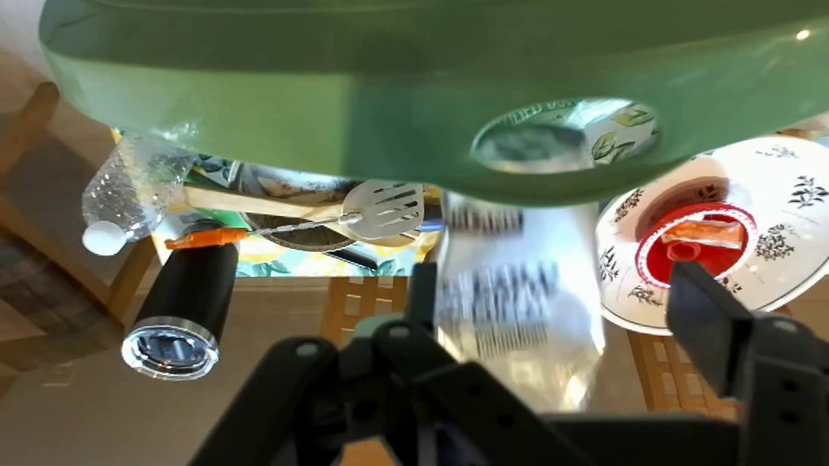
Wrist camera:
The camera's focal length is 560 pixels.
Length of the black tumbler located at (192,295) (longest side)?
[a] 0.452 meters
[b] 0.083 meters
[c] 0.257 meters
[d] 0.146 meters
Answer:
[d]
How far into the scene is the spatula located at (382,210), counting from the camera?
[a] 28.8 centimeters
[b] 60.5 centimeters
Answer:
[b]
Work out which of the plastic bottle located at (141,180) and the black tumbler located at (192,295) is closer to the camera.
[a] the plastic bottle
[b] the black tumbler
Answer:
[a]
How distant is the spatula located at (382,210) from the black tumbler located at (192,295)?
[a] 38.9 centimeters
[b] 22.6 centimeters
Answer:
[b]
